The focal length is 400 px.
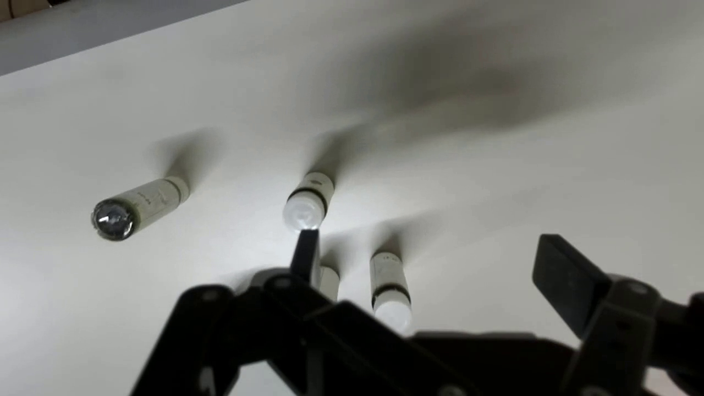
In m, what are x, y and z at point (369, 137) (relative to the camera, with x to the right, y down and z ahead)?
(0.010, -0.044, 0.282)

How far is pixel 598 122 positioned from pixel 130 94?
32.2 cm

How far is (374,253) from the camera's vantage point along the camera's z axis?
0.989 feet

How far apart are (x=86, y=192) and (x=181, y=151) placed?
7.8cm

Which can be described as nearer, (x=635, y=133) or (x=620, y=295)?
(x=620, y=295)

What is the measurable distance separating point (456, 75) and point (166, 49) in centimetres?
19.5

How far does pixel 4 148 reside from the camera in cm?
28.7

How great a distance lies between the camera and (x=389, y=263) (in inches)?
10.87

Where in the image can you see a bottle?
(329, 284)

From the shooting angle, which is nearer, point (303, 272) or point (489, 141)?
point (303, 272)

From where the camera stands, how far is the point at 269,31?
26.7 centimetres

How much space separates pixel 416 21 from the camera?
0.867 feet

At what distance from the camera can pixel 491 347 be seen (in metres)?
0.092

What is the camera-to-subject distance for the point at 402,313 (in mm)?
234

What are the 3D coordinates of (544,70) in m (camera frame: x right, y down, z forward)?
(0.127, -0.087, 0.270)

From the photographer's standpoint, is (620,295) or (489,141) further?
(489,141)

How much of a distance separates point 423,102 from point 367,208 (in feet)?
0.274

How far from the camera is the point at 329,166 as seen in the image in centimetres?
28.7
